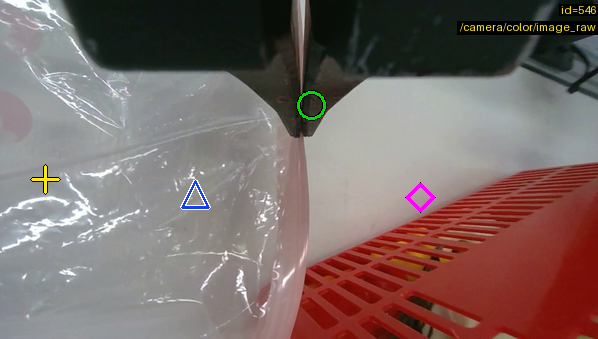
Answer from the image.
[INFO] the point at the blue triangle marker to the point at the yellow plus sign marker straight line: 95 millimetres
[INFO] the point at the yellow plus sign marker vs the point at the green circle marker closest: the point at the green circle marker
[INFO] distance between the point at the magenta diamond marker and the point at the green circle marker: 266 millimetres
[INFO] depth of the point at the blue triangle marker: 230 millimetres
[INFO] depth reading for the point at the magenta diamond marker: 330 millimetres
